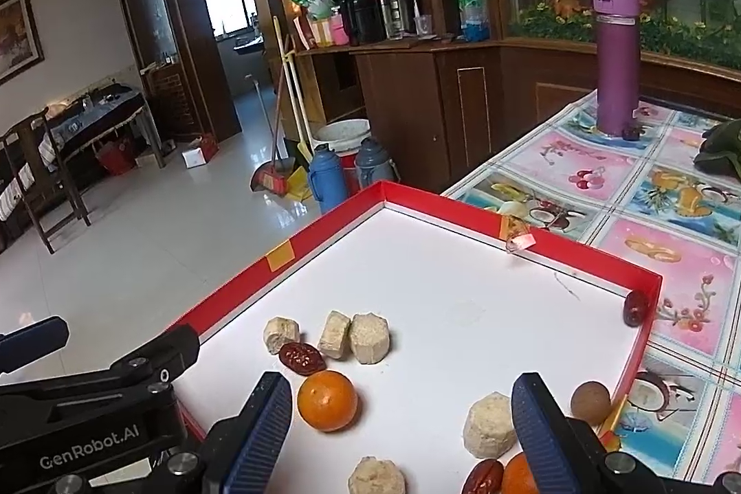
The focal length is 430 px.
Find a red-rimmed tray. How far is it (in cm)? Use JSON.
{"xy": [476, 313], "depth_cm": 28.6}
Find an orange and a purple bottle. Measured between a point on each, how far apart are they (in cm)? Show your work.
Orange: at (328, 397), depth ≈ 21.3 cm
Purple bottle: at (614, 0), depth ≈ 40.4 cm
Difference in the image plane ≈ 50.7 cm
Depth difference = 40.4 − 21.3 = 19.1 cm
Distance = √(difference in the image plane² + depth difference²) = √(50.7² + 19.1²) = 54.2 cm
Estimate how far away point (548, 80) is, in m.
1.306
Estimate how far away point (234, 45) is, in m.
3.823
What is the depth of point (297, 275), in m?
0.336
